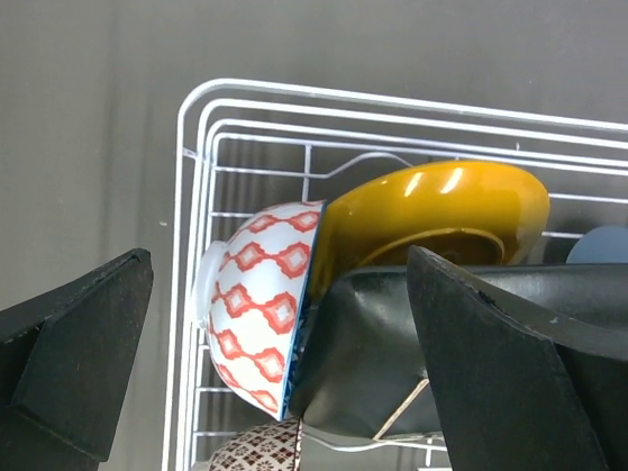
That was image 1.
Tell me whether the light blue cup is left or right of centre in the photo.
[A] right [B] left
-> A
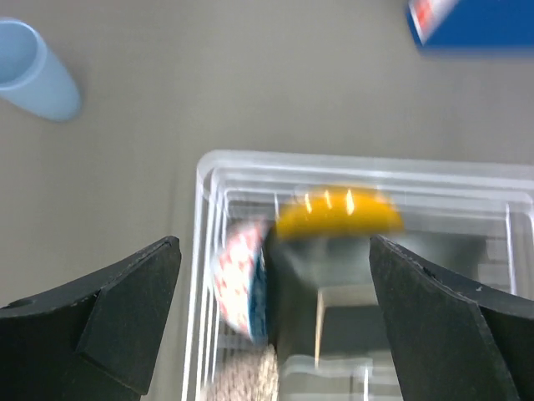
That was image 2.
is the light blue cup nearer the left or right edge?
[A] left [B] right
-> A
